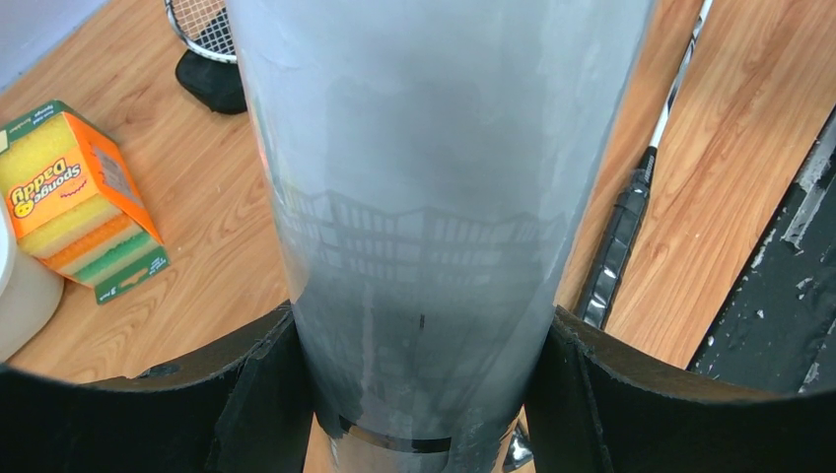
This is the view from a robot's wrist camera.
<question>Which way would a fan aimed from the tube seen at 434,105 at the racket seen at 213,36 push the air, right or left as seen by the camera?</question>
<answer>left</answer>
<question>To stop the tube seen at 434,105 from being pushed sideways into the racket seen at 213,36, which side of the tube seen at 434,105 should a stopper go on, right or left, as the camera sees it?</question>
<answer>left</answer>
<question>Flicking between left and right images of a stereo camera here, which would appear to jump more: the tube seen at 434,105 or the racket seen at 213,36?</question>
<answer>the tube</answer>
